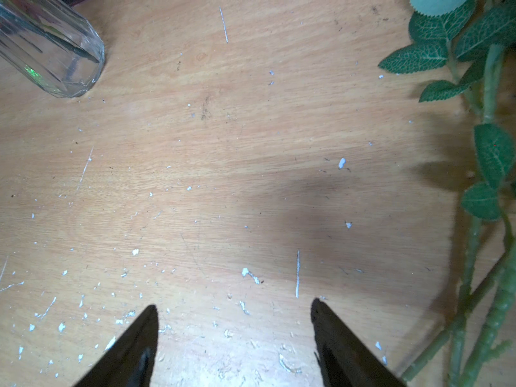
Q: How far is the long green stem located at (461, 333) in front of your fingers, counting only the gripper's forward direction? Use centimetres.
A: 1.6
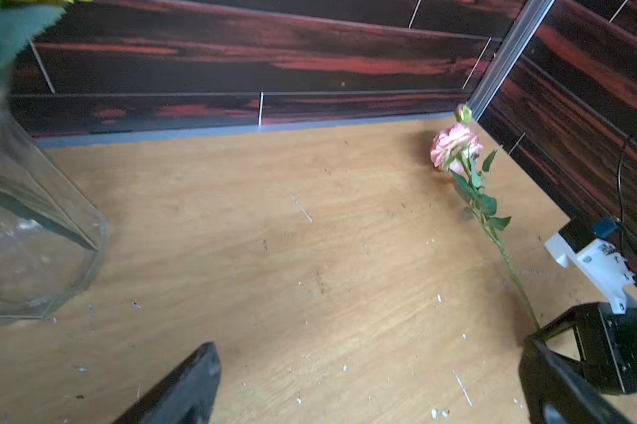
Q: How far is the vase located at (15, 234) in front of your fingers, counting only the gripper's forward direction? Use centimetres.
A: 9.8
